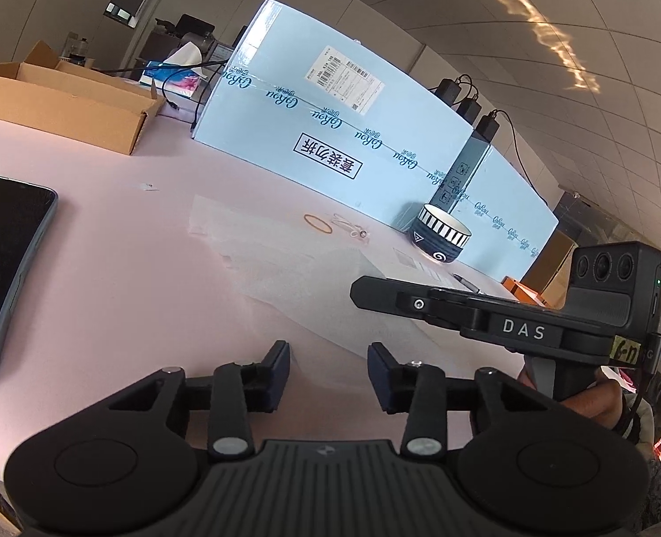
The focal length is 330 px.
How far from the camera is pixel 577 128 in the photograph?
308.1cm

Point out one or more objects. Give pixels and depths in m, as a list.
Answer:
- black-and-white striped bowl (442,240): 0.590 m

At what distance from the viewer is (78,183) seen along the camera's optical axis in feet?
0.658

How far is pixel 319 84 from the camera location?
19.91 inches

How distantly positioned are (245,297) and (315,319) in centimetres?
5.1

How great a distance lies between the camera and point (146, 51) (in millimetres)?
2673

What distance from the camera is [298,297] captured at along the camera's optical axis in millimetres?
240

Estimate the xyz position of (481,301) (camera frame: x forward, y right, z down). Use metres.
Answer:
(0.140, 0.069, 0.015)

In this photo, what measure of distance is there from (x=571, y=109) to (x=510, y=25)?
1.393m

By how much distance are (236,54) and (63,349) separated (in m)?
0.516

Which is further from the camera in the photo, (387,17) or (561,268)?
(387,17)

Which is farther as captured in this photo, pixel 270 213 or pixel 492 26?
pixel 492 26

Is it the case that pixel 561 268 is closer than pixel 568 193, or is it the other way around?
pixel 561 268

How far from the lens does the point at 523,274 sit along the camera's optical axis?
95.7cm

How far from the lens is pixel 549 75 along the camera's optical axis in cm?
250.6

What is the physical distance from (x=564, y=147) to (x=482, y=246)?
482.5 centimetres

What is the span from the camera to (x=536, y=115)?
3.698 metres

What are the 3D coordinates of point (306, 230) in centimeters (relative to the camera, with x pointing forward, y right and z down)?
(38.1, -2.8, -4.4)
